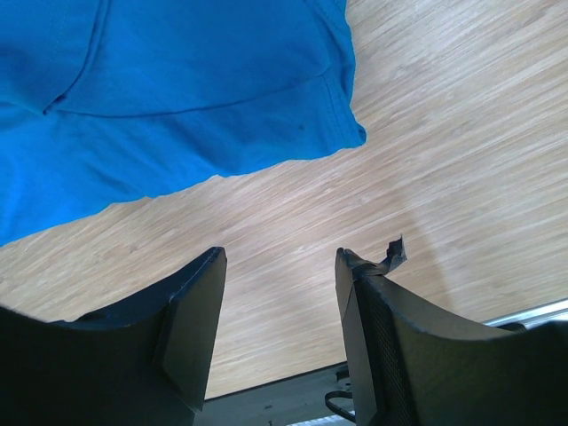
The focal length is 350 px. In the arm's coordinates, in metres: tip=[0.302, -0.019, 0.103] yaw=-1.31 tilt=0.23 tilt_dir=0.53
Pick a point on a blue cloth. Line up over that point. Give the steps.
Blue cloth: at (133, 99)
Where the gripper would land: (290, 154)
Offset right in the picture ≈ -0.081 m
Offset up in the picture ≈ 0.043 m
Picture right, in the arm's axes = (cos(yaw), sin(yaw)) = (cos(-1.31), sin(-1.31)) = (0.258, -0.966)
Picture up, in the arm's axes = (-sin(yaw), cos(yaw)) = (0.966, 0.258)
Move = offset right * picture right + offset up * picture up = -0.081 * (0.258, -0.966) + 0.043 * (0.966, 0.258) = (0.021, 0.089) m
New position = tip + move = (0.302, -0.019) + (0.021, 0.089) = (0.323, 0.070) m
Distance to move = sqrt(0.021^2 + 0.089^2) = 0.091 m
Lined up already (within 0.02 m)? 0.091 >= 0.02, so no
